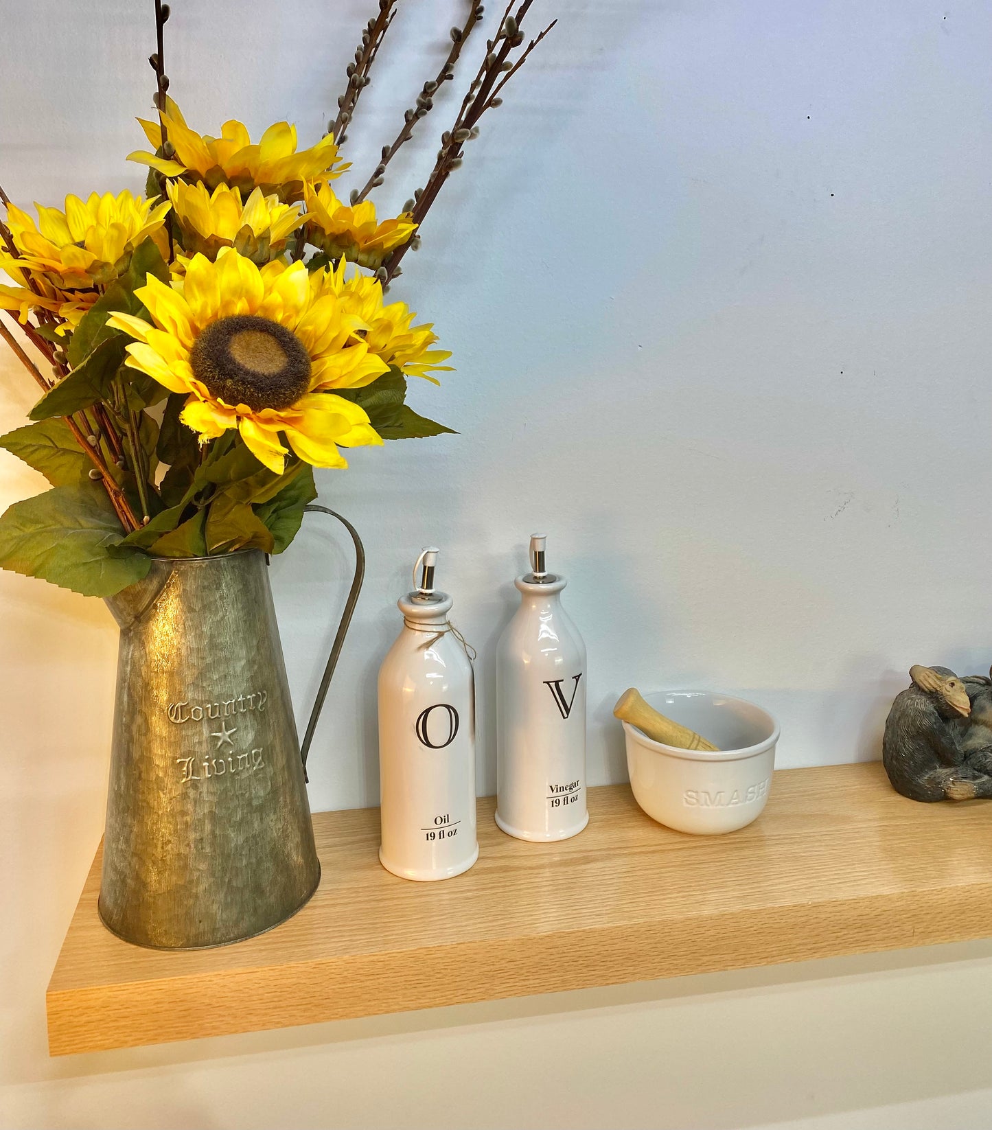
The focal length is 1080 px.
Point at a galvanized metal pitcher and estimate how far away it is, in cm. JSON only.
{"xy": [204, 758], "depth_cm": 71.7}
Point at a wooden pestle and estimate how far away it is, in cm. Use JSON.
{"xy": [658, 723], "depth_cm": 85.9}
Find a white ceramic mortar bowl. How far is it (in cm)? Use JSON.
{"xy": [699, 771], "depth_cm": 83.7}
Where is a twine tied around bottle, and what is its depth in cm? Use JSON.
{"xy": [440, 633], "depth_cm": 79.0}
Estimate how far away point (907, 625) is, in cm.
98.2
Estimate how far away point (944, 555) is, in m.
0.98
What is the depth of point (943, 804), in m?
0.92
